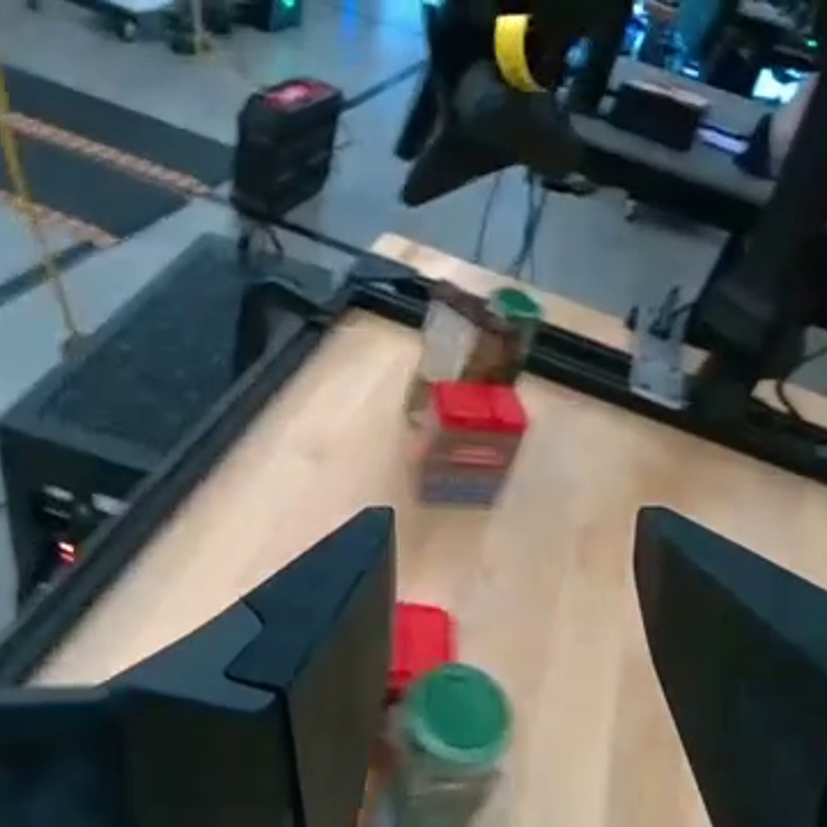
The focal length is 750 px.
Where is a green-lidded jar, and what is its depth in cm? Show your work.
Position in the image: (453, 722)
Edges: (397, 743), (507, 749)
Size in pixels = √((507 − 397)² + (749 − 743)²) = 110 px
True size ≈ 4.4 cm
Distance from the camera = focal length × true size / size in pixels = 750 × 4.4 / 110 = 30.0 cm
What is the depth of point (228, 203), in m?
2.789
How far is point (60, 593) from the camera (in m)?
0.394
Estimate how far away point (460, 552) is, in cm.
51.5
